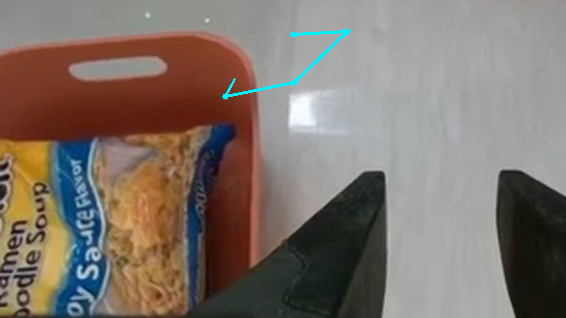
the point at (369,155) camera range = 32 cm.
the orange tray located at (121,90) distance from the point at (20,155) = 5 cm.
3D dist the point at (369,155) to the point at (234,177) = 8 cm.
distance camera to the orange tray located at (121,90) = 31 cm.
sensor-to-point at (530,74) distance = 33 cm.
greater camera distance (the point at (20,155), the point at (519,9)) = The point at (519,9).
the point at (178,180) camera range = 26 cm.
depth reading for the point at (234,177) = 30 cm.
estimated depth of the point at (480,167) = 31 cm.
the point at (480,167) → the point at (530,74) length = 7 cm.
